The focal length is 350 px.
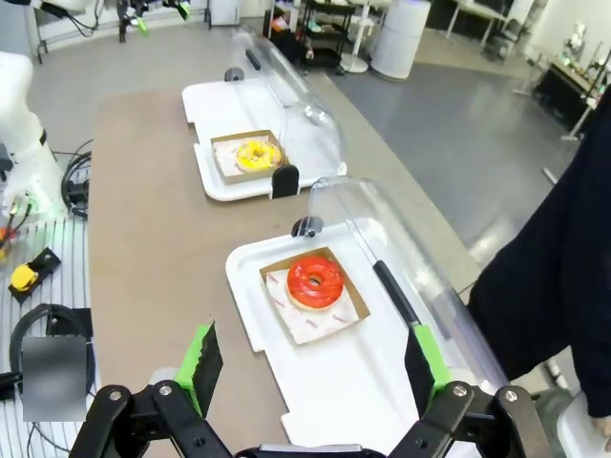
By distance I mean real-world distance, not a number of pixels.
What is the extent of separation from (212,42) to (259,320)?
346.0 centimetres

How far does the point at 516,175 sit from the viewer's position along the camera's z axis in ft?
8.380

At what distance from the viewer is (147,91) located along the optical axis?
0.879 m

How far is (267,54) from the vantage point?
2.283 ft

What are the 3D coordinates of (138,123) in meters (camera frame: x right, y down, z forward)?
(-0.425, -0.288, 0.781)

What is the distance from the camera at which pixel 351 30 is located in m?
3.054

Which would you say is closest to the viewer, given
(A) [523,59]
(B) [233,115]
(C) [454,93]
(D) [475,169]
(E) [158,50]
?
(B) [233,115]

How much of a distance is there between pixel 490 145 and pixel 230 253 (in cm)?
294.1

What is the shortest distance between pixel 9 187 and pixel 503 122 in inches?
154.39

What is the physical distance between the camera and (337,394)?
1.507 ft

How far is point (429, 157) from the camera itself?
243.2cm

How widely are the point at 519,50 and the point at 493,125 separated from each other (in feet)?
10.036

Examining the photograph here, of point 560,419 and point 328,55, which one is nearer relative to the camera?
point 560,419

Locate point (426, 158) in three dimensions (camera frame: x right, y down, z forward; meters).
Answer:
(0.891, -0.573, 2.414)

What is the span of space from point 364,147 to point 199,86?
5.242 ft

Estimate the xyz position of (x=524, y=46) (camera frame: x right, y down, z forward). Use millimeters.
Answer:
(3685, -3201, 4360)

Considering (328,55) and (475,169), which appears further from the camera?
(328,55)

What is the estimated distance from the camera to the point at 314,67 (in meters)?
2.820

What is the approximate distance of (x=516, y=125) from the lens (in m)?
3.175

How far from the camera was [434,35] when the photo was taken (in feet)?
15.005

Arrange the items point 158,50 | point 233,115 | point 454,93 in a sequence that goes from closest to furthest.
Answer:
1. point 233,115
2. point 158,50
3. point 454,93

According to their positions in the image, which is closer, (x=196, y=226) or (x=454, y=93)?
(x=196, y=226)

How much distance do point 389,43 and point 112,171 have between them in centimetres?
294.1
